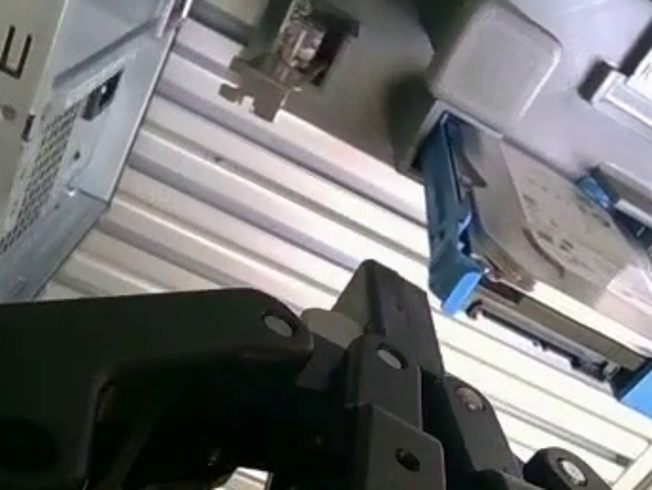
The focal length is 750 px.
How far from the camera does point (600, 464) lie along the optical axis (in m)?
0.44

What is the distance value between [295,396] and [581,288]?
0.539ft

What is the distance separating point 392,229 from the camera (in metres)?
0.38

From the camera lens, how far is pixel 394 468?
85 mm

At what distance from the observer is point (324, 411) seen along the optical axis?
0.338 ft

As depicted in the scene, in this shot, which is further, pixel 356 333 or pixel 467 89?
pixel 467 89

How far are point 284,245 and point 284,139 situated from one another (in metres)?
0.06

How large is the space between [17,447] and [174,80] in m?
0.30

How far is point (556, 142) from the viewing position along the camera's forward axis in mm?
354

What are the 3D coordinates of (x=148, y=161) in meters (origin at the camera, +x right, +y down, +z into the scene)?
(-0.086, -0.040, 0.374)

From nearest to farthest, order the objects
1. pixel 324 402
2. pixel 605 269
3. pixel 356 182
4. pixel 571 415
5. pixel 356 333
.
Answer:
pixel 324 402 < pixel 356 333 < pixel 605 269 < pixel 356 182 < pixel 571 415

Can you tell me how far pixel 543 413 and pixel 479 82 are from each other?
0.28m

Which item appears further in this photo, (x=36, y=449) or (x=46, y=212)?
(x=46, y=212)

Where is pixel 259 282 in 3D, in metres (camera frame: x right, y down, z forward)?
(-0.035, 0.021, 0.399)

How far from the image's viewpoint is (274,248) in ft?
1.28

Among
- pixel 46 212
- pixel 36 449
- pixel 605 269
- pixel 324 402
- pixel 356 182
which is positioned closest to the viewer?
pixel 36 449

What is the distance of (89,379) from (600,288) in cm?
20.6

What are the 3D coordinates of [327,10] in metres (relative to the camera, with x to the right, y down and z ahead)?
(0.001, -0.100, 0.332)

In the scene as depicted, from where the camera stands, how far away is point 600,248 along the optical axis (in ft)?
0.94

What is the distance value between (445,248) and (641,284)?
0.319 feet

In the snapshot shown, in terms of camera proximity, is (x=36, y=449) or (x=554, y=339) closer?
(x=36, y=449)

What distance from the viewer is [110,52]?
0.786 ft

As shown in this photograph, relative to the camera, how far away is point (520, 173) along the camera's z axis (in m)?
0.32
